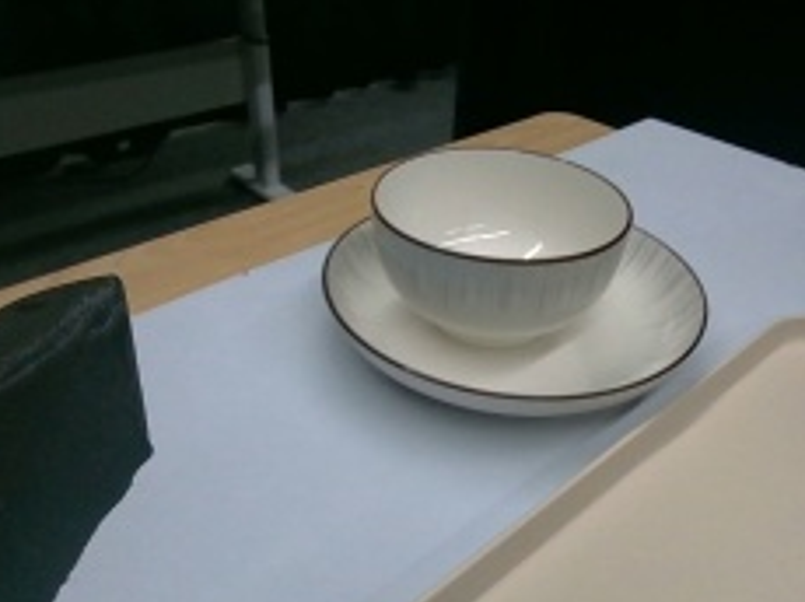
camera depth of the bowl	0.39 m
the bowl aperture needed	0.10 m
